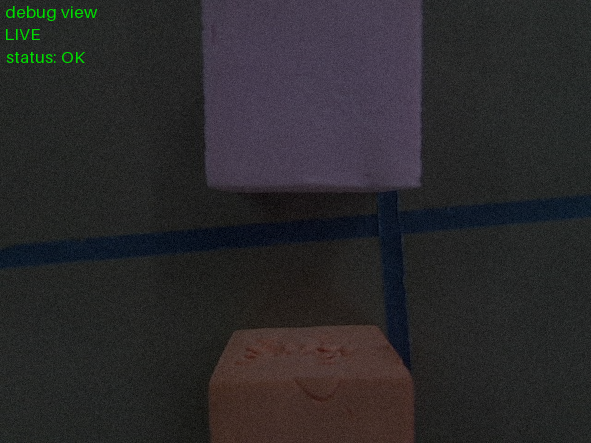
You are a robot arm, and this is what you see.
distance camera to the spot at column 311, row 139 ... 123 millimetres
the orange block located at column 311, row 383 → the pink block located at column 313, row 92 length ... 82 millimetres
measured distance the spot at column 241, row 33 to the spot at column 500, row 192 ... 128 millimetres
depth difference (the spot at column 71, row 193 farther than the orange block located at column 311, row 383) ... 62 millimetres
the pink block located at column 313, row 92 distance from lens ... 122 millimetres
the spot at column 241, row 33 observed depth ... 121 millimetres
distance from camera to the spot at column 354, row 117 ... 123 millimetres
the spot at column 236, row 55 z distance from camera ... 121 millimetres
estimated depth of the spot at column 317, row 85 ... 122 millimetres
